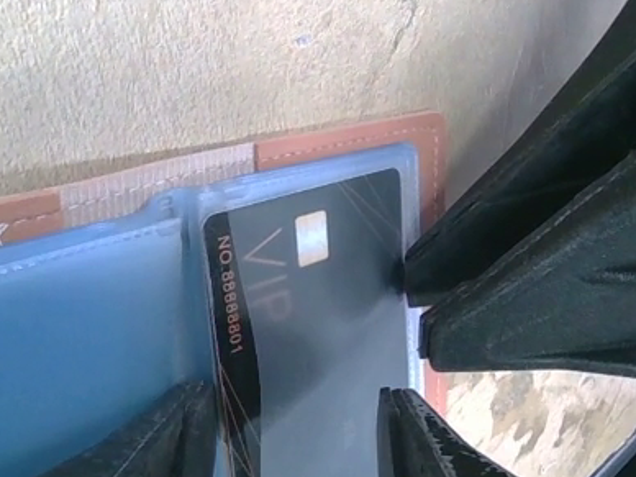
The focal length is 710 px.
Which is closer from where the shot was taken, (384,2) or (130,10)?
(130,10)

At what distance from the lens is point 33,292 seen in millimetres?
121

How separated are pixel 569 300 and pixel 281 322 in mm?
61

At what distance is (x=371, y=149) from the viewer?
0.16 metres

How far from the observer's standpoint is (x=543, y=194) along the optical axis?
0.16m

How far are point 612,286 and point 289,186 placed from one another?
0.226ft

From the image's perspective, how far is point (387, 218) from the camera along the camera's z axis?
172 mm

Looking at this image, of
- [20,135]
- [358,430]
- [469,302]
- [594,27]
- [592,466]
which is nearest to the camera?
[20,135]

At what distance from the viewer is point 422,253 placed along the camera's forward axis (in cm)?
16.8

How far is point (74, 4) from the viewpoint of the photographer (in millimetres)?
118

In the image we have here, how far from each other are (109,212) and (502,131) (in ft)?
0.39

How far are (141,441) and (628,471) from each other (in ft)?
1.01

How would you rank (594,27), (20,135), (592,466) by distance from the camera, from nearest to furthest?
(20,135) → (594,27) → (592,466)

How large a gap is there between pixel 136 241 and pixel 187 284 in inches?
0.56

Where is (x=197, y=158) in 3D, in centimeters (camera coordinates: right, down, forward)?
(-2.3, -1.5, 14.0)

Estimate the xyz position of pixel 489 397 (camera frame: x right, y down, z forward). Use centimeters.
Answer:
(5.8, 5.4, 23.6)

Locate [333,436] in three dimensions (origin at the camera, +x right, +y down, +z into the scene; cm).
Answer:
(0.4, 4.9, 17.2)

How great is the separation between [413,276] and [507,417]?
10.4cm

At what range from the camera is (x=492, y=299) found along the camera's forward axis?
140 mm

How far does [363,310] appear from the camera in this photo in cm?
17.1

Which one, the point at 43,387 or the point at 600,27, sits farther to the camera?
the point at 600,27

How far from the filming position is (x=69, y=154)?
123 millimetres

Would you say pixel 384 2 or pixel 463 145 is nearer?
pixel 384 2
